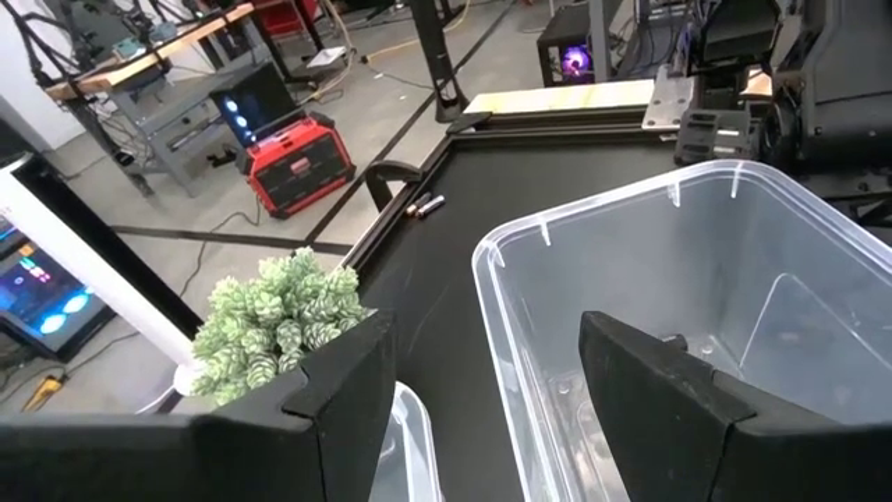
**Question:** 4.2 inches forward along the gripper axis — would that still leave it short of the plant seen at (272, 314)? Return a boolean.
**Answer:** true

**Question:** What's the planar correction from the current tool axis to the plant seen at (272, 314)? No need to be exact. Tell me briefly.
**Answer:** Go 14 centimeters to the left and 10 centimeters down.

